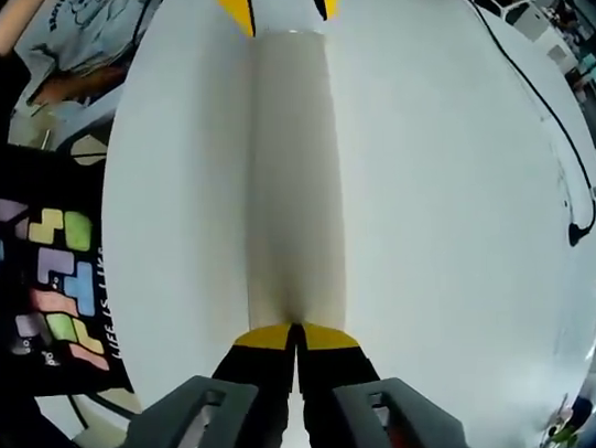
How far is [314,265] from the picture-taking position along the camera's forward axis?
13.6 centimetres

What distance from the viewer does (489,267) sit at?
0.156 meters

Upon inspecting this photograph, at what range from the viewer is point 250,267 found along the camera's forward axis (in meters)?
0.149

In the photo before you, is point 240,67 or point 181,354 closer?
point 181,354

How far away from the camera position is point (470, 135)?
0.169 metres

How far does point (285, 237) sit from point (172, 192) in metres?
0.096

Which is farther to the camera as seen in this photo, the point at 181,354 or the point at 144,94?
the point at 144,94

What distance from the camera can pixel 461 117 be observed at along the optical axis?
171 millimetres

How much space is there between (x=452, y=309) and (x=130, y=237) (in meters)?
0.269

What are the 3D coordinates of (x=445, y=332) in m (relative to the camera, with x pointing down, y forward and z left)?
(0.091, 0.150, -0.123)

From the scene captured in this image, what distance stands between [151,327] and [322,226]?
15.4 cm

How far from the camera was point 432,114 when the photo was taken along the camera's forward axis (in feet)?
0.557

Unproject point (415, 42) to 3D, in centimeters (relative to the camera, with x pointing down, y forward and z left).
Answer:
(-20.9, 18.1, -13.7)

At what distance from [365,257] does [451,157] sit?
120mm

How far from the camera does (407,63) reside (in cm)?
17.6

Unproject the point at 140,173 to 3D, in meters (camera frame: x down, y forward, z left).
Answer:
(-0.041, 0.158, 0.131)

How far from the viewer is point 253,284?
0.144m

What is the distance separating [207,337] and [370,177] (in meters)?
0.167

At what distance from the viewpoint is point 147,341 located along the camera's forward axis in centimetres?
14.3

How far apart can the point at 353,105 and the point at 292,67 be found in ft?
0.197
